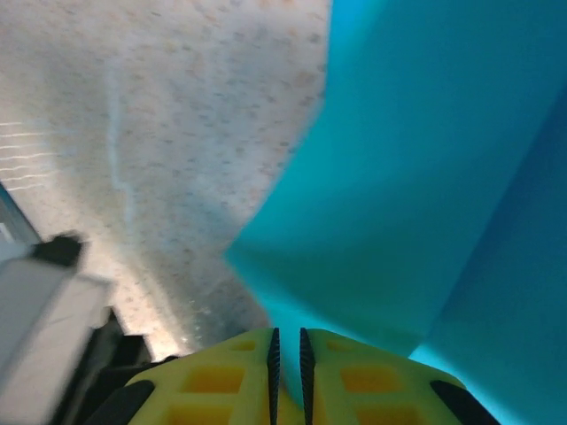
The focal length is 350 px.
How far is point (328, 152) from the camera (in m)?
0.097
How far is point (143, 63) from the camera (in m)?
0.155
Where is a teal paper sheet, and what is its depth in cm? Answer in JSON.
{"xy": [444, 88], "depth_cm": 7.1}
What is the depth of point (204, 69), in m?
0.128
